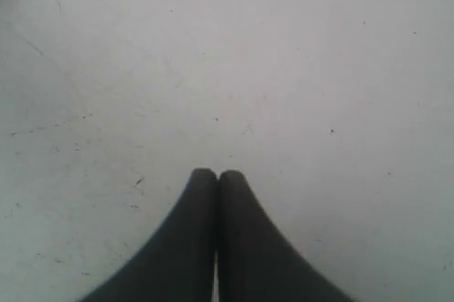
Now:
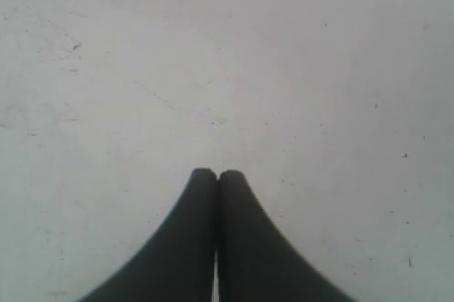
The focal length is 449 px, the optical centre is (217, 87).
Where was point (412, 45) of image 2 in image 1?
out of view
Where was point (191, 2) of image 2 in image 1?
[255, 140]
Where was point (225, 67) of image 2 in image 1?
[286, 211]
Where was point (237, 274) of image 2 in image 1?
on the gripper
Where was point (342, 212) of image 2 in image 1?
out of view
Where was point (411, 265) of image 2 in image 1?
out of view
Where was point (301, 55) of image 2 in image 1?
[365, 203]
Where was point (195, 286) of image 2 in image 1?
on the gripper
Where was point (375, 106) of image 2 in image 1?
[445, 266]
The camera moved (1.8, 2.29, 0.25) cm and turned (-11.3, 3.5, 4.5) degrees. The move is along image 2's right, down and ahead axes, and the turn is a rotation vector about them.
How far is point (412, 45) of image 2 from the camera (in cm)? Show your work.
Same point in image 1: out of view, so can't triangulate
Depth ~ 24.1 cm
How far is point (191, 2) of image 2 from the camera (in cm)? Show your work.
Same point in image 1: (255, 140)
Lens distortion: small
Corrected for the turn = (255, 140) rotated by (11.3, -3.5, -4.5) degrees = (228, 49)
Shift in y = 49 - 2 = 47 px
Pixels from centre = 49 - 87 = -38 px
Depth = (focal length * move down - pixels from centre * move ahead) / shift = (449 * 2.29 - (-38) * 0.25) / 47 = (1028.21 - (-9.5)) / 47 = 1037.71 / 47 = 22.1 cm
